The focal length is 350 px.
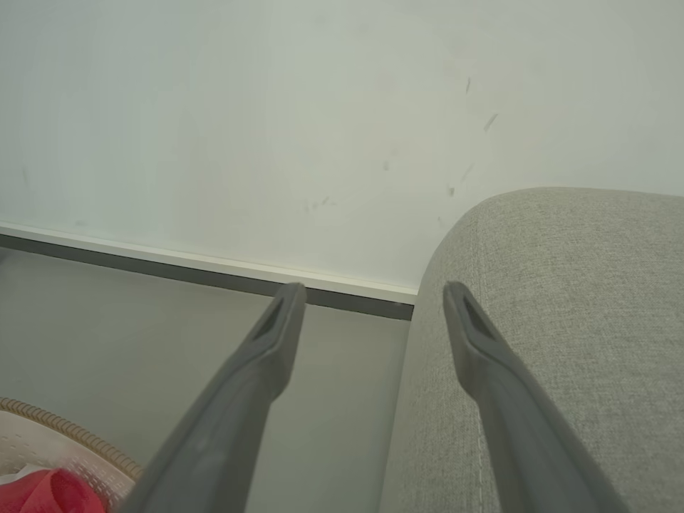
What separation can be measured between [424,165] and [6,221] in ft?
2.26

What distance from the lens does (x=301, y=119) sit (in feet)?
1.34

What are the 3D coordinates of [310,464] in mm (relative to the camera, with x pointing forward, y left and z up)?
(365, 36, -227)

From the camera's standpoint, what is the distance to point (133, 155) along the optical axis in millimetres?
491

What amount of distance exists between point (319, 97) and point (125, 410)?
41.7 cm

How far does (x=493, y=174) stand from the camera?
1.270ft

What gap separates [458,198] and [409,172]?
68 millimetres

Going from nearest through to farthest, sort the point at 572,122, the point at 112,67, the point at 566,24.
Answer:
the point at 566,24 → the point at 572,122 → the point at 112,67

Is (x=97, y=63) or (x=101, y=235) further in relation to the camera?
(x=101, y=235)

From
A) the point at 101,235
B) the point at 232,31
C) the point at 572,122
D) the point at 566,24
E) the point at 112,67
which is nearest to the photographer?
the point at 566,24

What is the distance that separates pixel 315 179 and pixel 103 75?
10.57 inches

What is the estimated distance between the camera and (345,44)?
354 mm

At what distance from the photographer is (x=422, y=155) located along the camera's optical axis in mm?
396

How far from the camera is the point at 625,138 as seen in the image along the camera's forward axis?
1.082ft

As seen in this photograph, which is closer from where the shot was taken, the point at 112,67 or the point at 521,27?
the point at 521,27

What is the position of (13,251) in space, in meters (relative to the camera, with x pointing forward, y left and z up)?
(0.654, 0.574, 0.007)

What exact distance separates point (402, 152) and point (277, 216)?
0.19 meters

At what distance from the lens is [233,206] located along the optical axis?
495 mm

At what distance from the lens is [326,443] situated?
382mm

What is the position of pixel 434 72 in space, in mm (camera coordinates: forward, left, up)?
(345, -92, 182)

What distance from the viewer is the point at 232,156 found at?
455 millimetres

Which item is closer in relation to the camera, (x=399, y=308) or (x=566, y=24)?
(x=566, y=24)

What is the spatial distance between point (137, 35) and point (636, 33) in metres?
0.49
